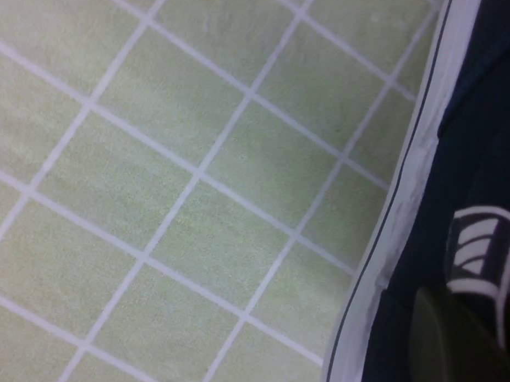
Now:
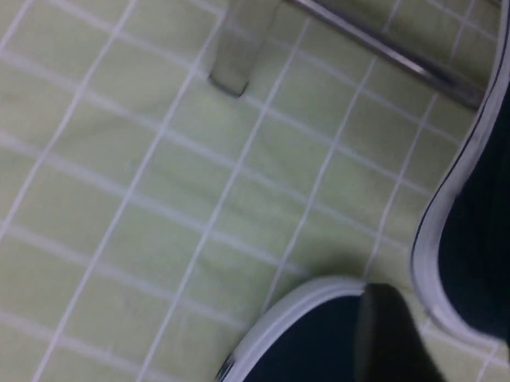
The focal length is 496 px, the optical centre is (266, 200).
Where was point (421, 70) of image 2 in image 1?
out of view
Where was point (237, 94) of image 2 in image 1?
out of view
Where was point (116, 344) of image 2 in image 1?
out of view
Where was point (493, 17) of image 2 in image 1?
out of view
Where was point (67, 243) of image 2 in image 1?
out of view
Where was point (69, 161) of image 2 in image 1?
out of view
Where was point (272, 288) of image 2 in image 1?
out of view
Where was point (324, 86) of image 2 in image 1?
out of view
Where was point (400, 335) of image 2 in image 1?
on the gripper
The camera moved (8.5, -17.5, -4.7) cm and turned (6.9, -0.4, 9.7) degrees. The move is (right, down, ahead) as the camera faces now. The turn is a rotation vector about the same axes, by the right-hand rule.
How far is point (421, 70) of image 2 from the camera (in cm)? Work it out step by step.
In image 1: out of view, so can't triangulate
Estimated depth ≈ 32.5 cm
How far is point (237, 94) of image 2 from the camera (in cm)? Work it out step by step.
In image 1: out of view, so can't triangulate
Estimated depth ≈ 29.1 cm
